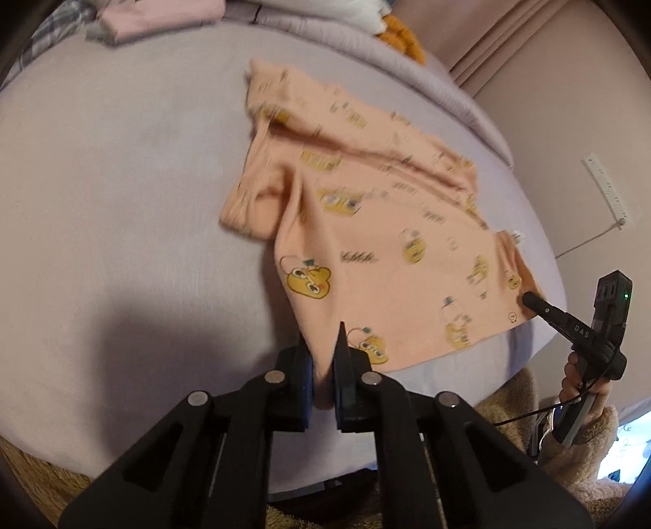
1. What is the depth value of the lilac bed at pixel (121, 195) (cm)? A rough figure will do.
around 11 centimeters
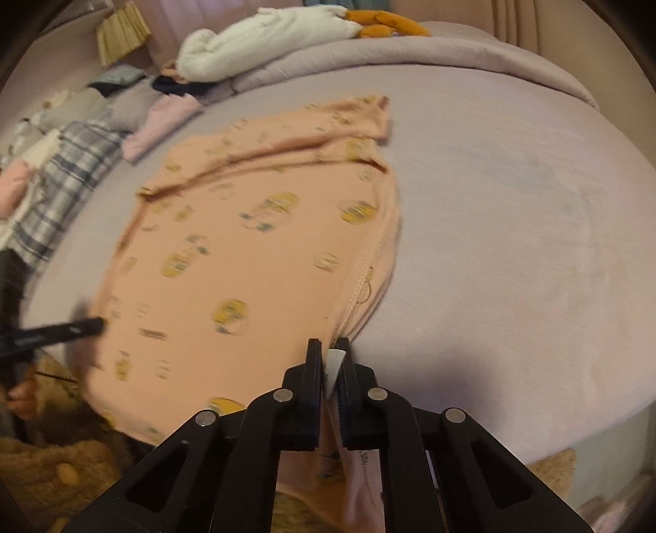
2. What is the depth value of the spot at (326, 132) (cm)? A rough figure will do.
around 24 centimeters
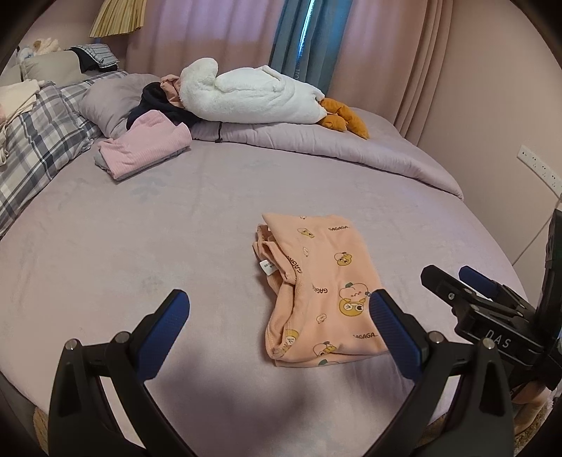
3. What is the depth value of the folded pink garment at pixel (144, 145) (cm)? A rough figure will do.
around 43 centimeters
